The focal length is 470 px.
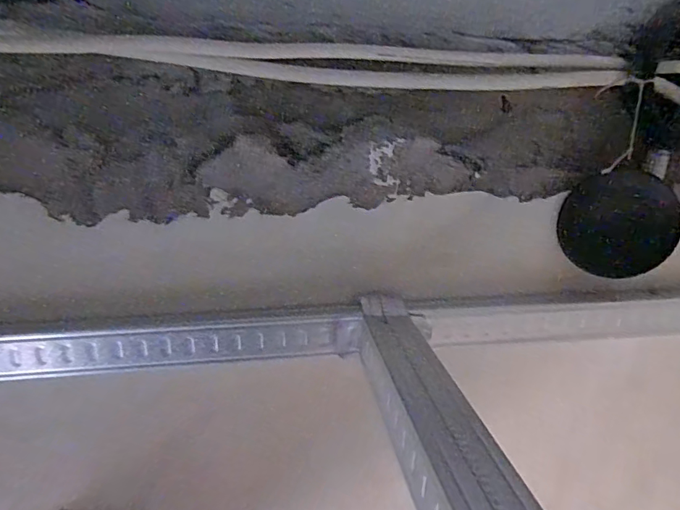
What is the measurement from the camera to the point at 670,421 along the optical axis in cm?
44.4

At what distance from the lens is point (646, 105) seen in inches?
13.34

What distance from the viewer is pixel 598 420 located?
1.409 ft

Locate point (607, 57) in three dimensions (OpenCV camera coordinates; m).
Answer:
(0.194, -0.143, 0.342)

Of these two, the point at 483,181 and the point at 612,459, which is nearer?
the point at 483,181

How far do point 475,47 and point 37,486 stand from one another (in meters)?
0.686

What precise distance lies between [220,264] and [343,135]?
124mm

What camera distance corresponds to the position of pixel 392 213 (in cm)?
34.5

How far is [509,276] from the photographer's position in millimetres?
364

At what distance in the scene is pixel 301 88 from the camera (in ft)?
1.058

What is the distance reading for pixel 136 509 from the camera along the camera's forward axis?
389mm

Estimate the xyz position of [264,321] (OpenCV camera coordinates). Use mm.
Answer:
(-54, 47, 338)

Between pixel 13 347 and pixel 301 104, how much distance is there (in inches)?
9.72

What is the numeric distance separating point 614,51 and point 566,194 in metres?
0.107

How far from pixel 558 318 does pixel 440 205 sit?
131 mm

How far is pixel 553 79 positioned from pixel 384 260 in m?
0.181

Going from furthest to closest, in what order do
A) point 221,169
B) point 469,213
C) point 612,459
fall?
1. point 612,459
2. point 469,213
3. point 221,169

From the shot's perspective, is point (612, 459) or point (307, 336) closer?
point (307, 336)

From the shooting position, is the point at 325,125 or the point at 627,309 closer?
the point at 325,125

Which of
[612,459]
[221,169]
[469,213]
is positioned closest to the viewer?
[221,169]

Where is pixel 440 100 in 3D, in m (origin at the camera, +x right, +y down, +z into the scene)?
(0.071, -0.109, 0.334)

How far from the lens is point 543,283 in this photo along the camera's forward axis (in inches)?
14.43

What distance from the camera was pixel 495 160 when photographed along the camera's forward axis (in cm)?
35.1
